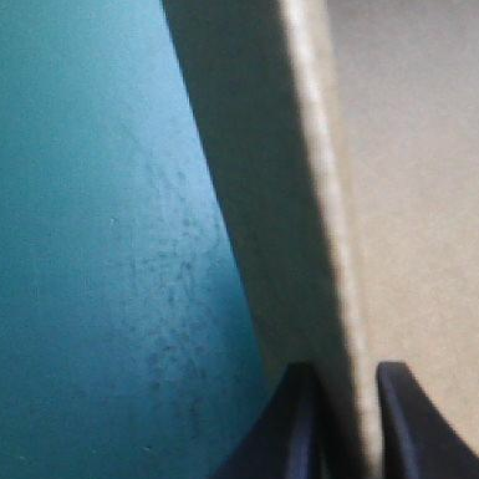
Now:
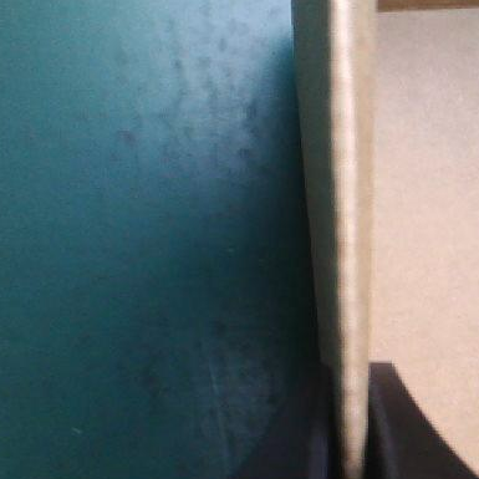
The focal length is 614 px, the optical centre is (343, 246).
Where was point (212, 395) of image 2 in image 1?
[213, 424]
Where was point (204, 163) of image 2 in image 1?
[210, 282]
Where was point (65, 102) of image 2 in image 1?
[134, 252]
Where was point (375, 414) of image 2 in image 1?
on the gripper
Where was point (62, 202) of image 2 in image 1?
[129, 306]
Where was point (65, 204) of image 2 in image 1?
[130, 307]
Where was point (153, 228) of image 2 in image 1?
[180, 320]
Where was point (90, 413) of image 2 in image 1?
[137, 438]
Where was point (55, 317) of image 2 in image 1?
[120, 375]
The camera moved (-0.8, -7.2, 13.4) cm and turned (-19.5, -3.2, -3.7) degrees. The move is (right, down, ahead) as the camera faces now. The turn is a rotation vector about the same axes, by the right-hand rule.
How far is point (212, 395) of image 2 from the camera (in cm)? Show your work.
Match in image 1: (213, 424)
Lens distortion: small
Corrected for the turn = (213, 424) rotated by (19.5, 3.2, 3.7) degrees = (249, 202)
Shift in y = 202 - 395 = -193 px
Pixels from centre = 202 - 246 = -44 px
Depth = (focal length · move down - pixels from centre · move ahead) / shift = (614 · (-7.2) - (-44) · 13.4) / (-193) = (-4420.8 - (-589.6)) / (-193) = -3831.2 / (-193) = 19.9 cm
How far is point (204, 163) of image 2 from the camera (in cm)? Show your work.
Match in image 1: (210, 282)
Lens distortion: small
Corrected for the turn = (210, 282) rotated by (19.5, 3.2, 3.7) degrees = (246, 61)
Shift in y = 61 - 163 = -102 px
Pixels from centre = 61 - 246 = -185 px
Depth = (focal length · move down - pixels from centre · move ahead) / shift = (614 · (-7.2) - (-185) · 13.4) / (-102) = (-4420.8 - (-2479)) / (-102) = -1941.8 / (-102) = 19.0 cm
